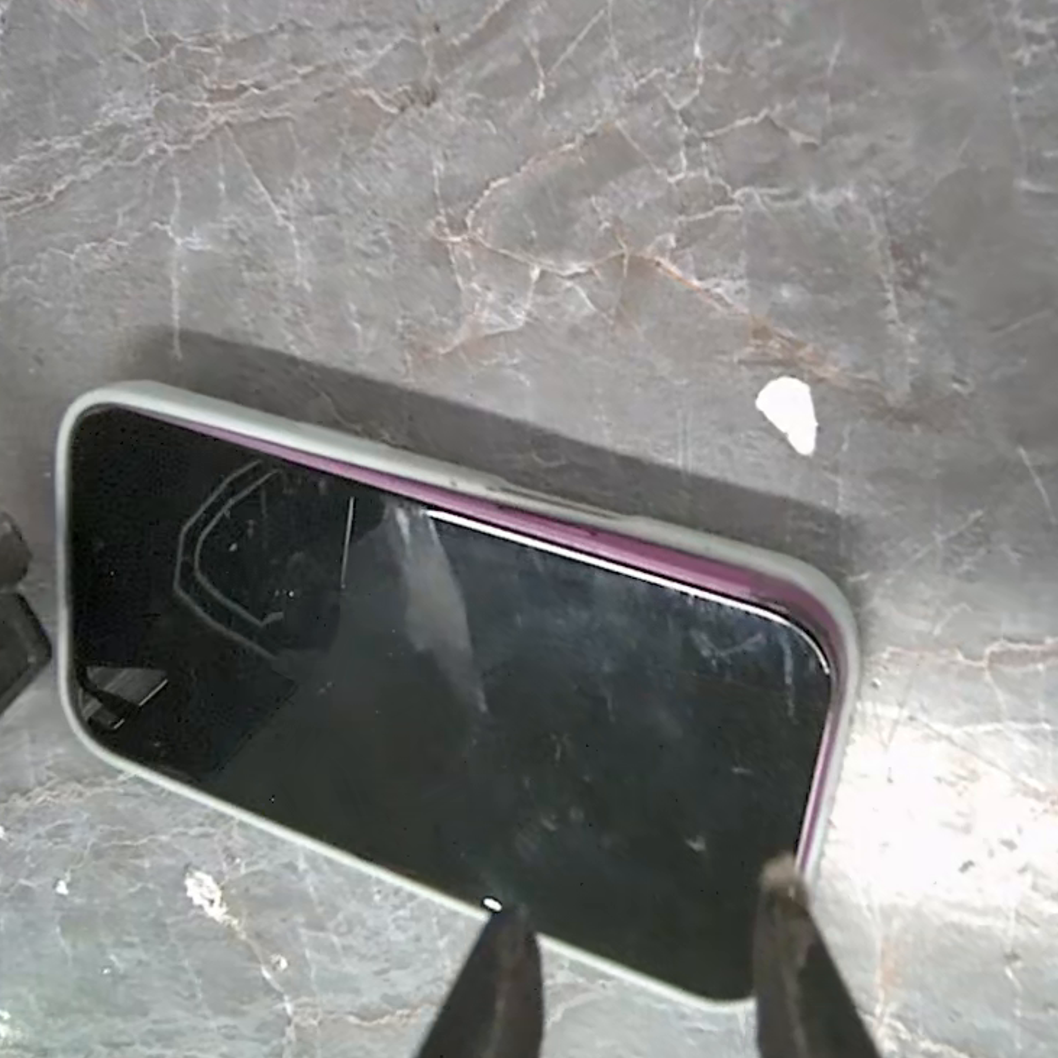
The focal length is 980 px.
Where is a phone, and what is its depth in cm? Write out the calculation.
Pixel: (524, 695)
Edges: (374, 867), (482, 477)
Size in the image = sqrt((482 - 374)**2 + (867 - 477)**2) = 405 px
Real size ~ 7.3 cm
Distance from the camera = focal length * real size / size in the image = 980 * 7.3 / 405 = 17.7 cm
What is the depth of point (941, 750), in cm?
16.0
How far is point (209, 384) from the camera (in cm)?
19.1
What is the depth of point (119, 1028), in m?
0.218
